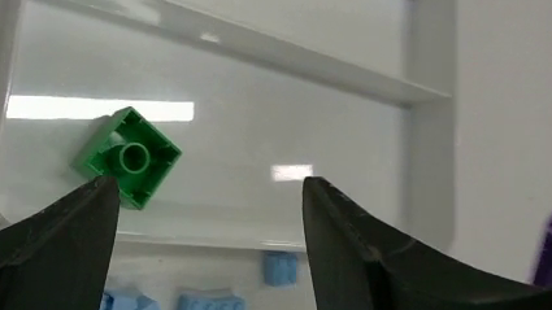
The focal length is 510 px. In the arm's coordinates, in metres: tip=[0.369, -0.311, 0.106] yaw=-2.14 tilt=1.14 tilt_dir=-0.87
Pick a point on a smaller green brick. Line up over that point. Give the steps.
Smaller green brick: at (127, 149)
Going straight down, the gripper lands at: (127, 195)
Error right in the image: about 0.001 m
Error up in the image: about 0.020 m
Image right, in the arm's axes = (cos(yaw), sin(yaw)) = (cos(-2.14), sin(-2.14)) = (-0.539, -0.842)
Image up, in the arm's axes = (-sin(yaw), cos(yaw)) = (0.842, -0.539)
Move = error right * image right + error up * image up = 0.001 * (-0.539, -0.842) + 0.020 * (0.842, -0.539) = (0.016, -0.012) m
Goal = tip + move = (0.369, -0.311) + (0.016, -0.012) = (0.385, -0.323) m
Distance to move = sqrt(0.016^2 + (-0.012)^2) = 0.02000 m
Already lined up (within 0.02 m)? 0.02000 >= 0.02, so no
